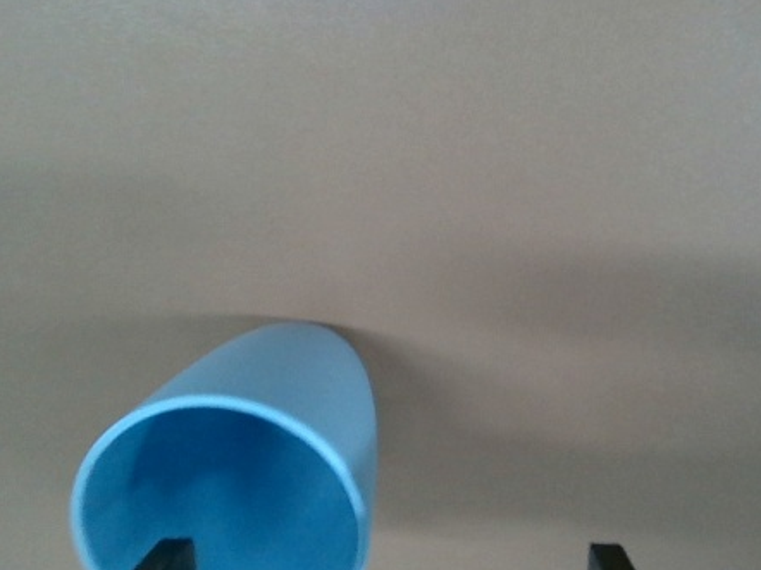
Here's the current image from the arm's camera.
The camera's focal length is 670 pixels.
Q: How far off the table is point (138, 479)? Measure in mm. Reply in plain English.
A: Its height is 75 mm.
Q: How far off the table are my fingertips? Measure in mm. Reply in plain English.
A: I'd estimate 114 mm.
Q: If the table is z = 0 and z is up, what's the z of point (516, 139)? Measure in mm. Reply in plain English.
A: Its height is 0 mm.
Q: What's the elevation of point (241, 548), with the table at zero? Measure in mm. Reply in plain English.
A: Its height is 69 mm.
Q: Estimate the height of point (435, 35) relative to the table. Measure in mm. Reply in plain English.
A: Its height is 0 mm.
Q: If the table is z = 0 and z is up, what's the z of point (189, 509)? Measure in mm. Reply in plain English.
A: Its height is 63 mm.
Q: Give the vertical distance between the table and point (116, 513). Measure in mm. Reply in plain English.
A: It's 89 mm up.
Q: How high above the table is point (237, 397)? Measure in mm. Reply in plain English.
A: Its height is 101 mm.
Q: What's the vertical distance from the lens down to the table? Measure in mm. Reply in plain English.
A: It's 254 mm up.
